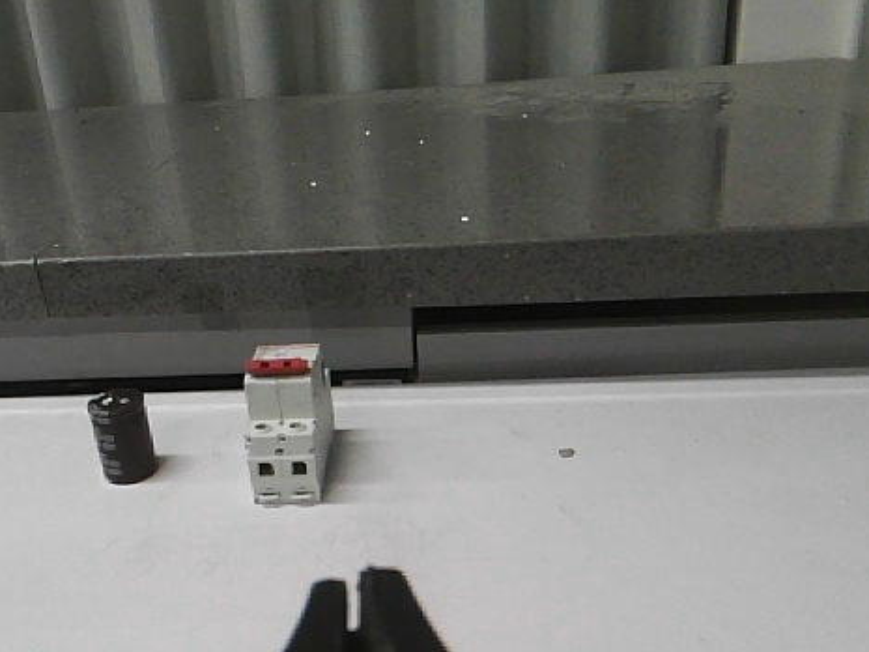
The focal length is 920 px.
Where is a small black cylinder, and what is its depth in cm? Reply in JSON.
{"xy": [118, 411], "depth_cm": 48.8}
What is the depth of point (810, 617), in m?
0.37
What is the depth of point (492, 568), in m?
0.42
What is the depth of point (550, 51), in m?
1.07
